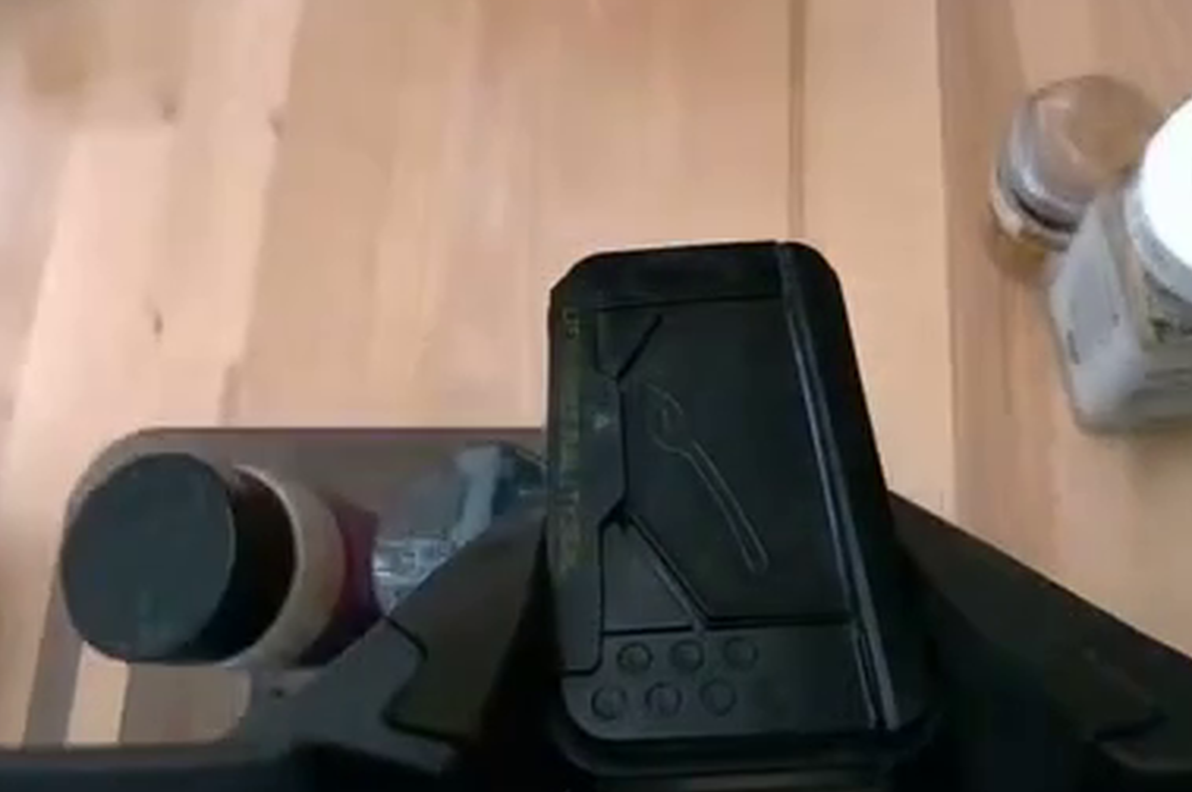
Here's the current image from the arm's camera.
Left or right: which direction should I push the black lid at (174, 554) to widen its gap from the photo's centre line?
left
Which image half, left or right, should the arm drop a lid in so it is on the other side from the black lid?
right
